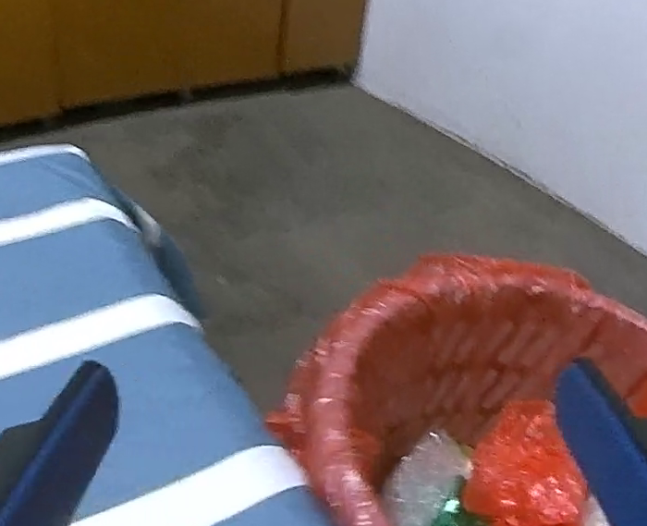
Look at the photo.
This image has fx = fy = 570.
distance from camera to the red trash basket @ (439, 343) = 39 centimetres.
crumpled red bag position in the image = (527, 499)
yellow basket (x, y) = Not found.
